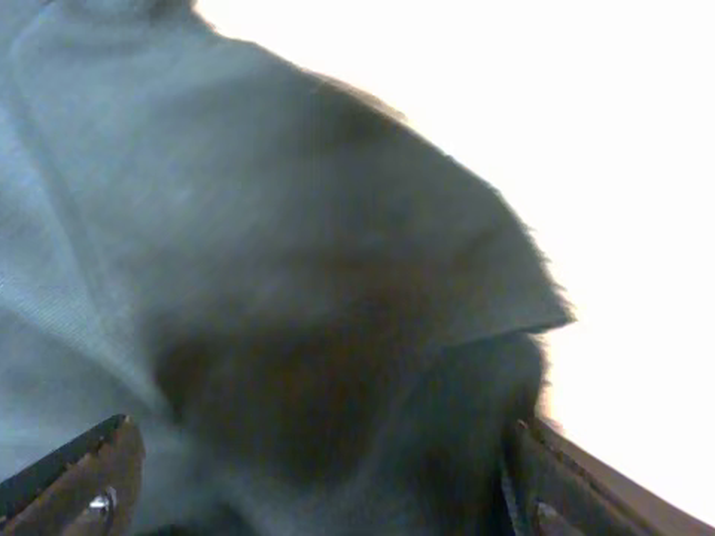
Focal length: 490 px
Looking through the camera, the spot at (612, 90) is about 0.130m away.
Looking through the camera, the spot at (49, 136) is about 0.134m away.
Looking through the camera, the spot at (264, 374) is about 0.130m away.
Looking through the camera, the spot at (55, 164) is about 0.134m away.
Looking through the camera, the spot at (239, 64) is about 0.130m away.
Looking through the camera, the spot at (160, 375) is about 0.133m away.
